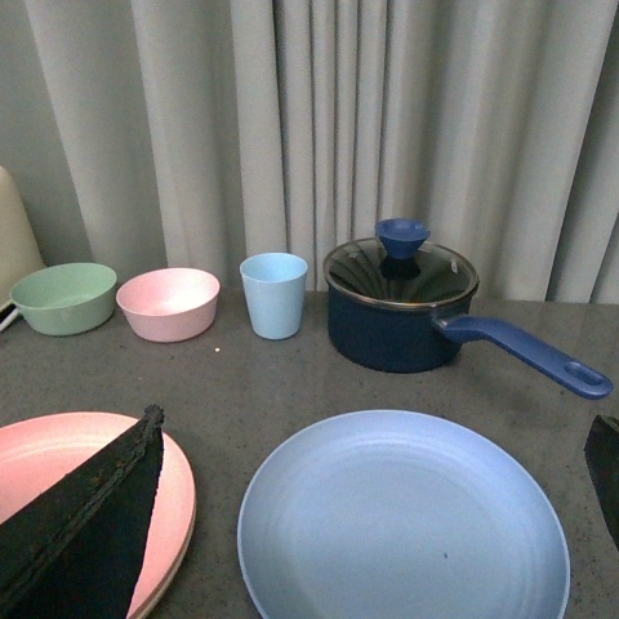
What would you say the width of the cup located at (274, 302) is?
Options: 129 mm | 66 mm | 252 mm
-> 66 mm
